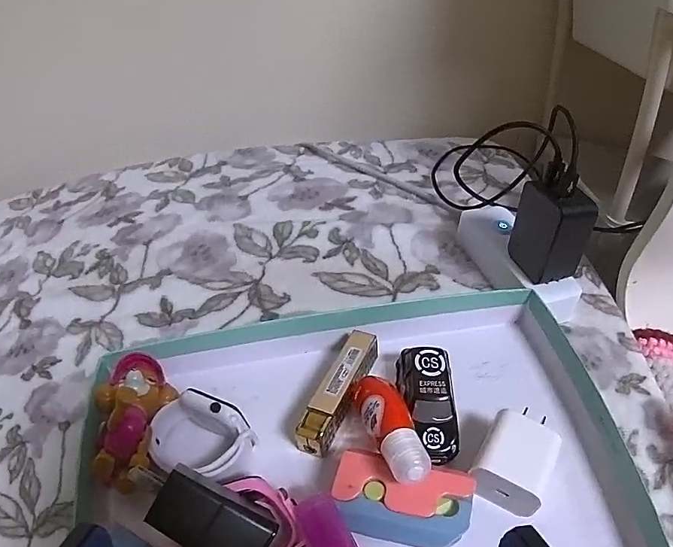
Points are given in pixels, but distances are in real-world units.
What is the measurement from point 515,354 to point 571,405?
0.052 m

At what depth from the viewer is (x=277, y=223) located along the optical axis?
0.396m

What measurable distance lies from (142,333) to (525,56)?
54.4 cm

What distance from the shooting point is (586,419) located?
0.777ft

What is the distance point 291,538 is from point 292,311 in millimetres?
167

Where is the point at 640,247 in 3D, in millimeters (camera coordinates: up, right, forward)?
(36, 240, 313)

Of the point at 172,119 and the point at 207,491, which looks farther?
the point at 172,119

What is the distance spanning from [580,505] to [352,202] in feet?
1.038

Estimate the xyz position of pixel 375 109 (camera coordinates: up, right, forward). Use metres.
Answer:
(0.204, 0.049, 0.546)

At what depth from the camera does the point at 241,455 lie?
9.15 inches

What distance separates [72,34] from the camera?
0.439 m

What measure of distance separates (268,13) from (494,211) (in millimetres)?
333

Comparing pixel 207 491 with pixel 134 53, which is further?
pixel 134 53

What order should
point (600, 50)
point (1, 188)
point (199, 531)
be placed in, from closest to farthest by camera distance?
1. point (199, 531)
2. point (600, 50)
3. point (1, 188)

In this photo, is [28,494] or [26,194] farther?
[26,194]

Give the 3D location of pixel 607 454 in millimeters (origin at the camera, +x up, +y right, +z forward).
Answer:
(-92, 157, 216)

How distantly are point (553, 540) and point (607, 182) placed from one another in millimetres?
447

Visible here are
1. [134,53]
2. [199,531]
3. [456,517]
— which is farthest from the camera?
[134,53]

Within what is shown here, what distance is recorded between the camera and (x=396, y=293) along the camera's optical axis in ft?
1.101

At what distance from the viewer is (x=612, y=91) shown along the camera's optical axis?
525mm

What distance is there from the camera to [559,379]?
266 mm

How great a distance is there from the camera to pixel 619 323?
0.318 meters

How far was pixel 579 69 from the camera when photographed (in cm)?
50.5
